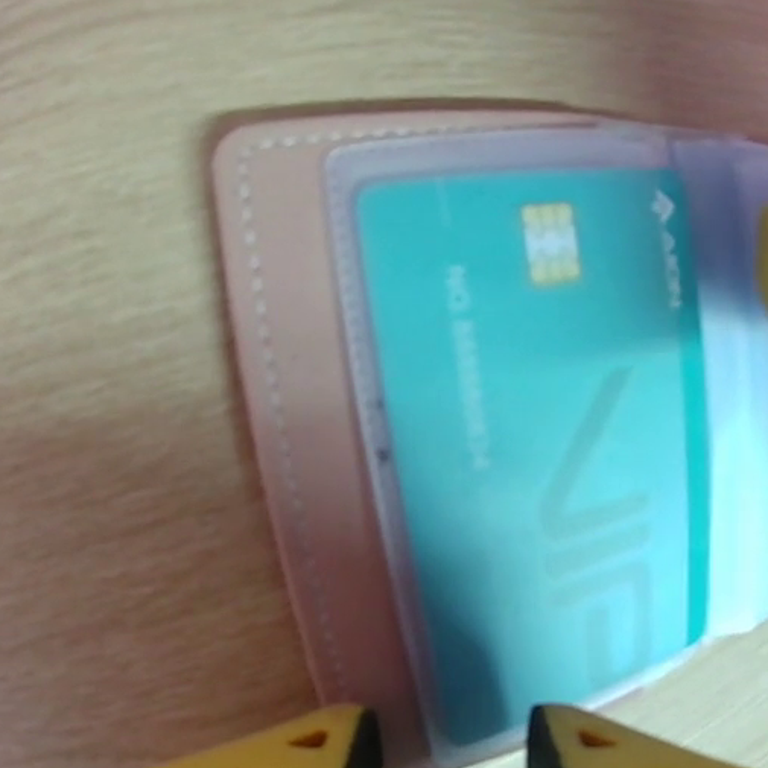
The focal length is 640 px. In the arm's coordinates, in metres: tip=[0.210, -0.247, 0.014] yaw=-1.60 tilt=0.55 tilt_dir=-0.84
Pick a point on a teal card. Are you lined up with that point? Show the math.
Teal card: at (542, 456)
Spot straight below the gripper: (437, 708)
Offset right in the picture ≈ 0.015 m
Offset up in the picture ≈ 0.041 m
Picture right, in the arm's axes = (cos(yaw), sin(yaw)) = (cos(-1.60), sin(-1.60)) = (-0.029, -1.000)
Picture up, in the arm's axes = (-sin(yaw), cos(yaw)) = (1.000, -0.029)
Move = offset right * picture right + offset up * picture up = 0.015 * (-0.029, -1.000) + 0.041 * (1.000, -0.029) = (0.041, -0.016) m
Goal = tip + move = (0.210, -0.247) + (0.041, -0.016) = (0.251, -0.263) m
Length of the move = sqrt(0.041^2 + (-0.016)^2) = 0.044 m
Lined up (within 0.02 m)? 0.044 >= 0.02, so no
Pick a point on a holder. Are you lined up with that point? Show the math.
Holder: at (268, 396)
Spot straight below the gripper: (437, 708)
Offset right in the picture ≈ -0.025 m
Offset up in the picture ≈ 0.051 m
Picture right, in the arm's axes = (cos(yaw), sin(yaw)) = (cos(-1.60), sin(-1.60)) = (-0.029, -1.000)
Picture up, in the arm's axes = (-sin(yaw), cos(yaw)) = (1.000, -0.029)
Move = offset right * picture right + offset up * picture up = -0.025 * (-0.029, -1.000) + 0.051 * (1.000, -0.029) = (0.052, 0.024) m
Goal = tip + move = (0.210, -0.247) + (0.052, 0.024) = (0.262, -0.223) m
Length of the move = sqrt(0.052^2 + 0.024^2) = 0.057 m
Lined up (within 0.02 m)? 0.057 >= 0.02, so no
